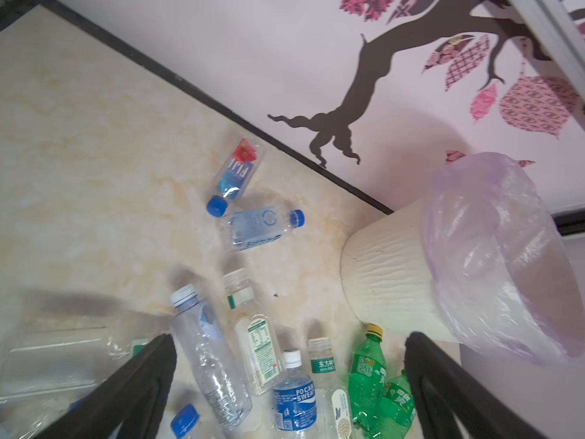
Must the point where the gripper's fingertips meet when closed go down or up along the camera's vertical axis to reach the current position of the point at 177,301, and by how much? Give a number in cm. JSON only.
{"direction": "down", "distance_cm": 5.8}

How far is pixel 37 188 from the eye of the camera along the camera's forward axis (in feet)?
1.050

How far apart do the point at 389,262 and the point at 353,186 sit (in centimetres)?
30.1

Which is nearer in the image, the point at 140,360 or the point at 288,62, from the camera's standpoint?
the point at 140,360

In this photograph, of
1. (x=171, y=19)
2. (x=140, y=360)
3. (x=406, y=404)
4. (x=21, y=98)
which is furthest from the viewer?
(x=406, y=404)

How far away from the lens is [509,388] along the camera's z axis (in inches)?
24.80

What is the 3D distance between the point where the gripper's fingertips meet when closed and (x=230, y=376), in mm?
293

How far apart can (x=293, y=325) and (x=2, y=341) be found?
0.375m

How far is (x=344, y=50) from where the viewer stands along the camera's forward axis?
41.0 centimetres

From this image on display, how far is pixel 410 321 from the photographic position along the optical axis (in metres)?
0.426

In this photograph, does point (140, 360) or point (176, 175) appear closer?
point (140, 360)

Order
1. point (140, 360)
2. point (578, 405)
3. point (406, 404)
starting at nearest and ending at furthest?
1. point (140, 360)
2. point (406, 404)
3. point (578, 405)

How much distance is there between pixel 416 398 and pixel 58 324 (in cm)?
39.4

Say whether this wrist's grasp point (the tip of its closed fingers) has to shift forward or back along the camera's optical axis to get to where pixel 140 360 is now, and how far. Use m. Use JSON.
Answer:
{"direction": "back", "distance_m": 0.019}

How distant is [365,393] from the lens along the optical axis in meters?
0.430

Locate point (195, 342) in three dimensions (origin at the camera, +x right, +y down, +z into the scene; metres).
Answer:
(-0.127, 0.149, 0.325)

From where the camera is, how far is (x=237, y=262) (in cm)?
43.4

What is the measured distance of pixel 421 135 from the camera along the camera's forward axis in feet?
1.734

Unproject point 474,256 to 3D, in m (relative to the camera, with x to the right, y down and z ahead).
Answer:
(0.222, 0.042, 0.306)

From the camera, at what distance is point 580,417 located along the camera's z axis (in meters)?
0.526

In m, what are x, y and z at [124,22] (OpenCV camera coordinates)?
(-0.306, -0.335, 0.424)

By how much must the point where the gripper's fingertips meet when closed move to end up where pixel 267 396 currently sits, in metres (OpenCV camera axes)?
(-0.037, 0.213, 0.303)

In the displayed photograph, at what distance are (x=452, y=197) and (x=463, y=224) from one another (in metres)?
0.037

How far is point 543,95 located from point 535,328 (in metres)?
0.367

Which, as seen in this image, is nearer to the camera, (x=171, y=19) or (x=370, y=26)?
(x=370, y=26)

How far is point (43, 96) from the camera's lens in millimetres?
351

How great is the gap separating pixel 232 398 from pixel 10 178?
0.393 metres
